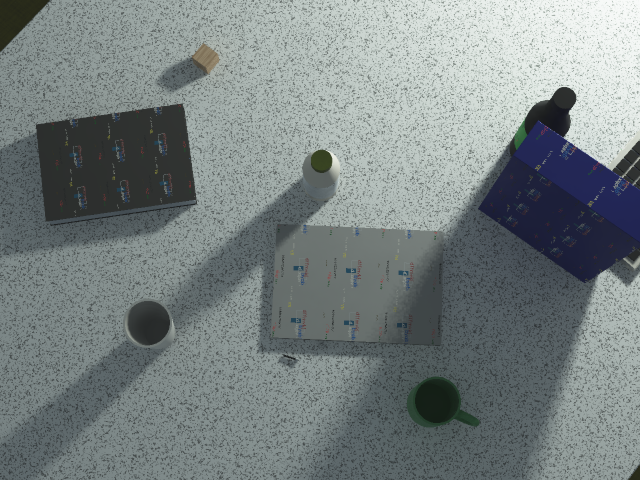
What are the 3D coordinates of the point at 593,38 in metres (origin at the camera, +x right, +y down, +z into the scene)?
(0.424, -0.312, 1.636)

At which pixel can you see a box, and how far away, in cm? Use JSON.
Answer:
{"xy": [566, 205], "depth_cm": 133.2}

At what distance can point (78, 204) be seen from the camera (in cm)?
154.6

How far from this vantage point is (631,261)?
1.550 metres

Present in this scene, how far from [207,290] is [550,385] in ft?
1.698

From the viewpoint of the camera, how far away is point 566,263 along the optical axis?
153.0 cm

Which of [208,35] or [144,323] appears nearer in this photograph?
[144,323]

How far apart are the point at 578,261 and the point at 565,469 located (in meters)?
0.297

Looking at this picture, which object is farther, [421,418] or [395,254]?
[395,254]

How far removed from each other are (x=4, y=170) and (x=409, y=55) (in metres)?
0.640

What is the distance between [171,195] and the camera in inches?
61.02

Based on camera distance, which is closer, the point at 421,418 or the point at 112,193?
the point at 421,418

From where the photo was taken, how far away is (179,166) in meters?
1.559

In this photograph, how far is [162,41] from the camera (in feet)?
5.348

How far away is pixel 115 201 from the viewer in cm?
154.7

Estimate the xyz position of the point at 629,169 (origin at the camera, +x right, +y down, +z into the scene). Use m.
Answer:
(0.463, -0.105, 1.579)

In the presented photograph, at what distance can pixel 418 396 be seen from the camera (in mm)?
1517

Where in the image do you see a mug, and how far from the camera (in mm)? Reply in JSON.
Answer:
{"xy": [437, 404], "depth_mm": 1515}

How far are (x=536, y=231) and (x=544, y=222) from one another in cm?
5.5
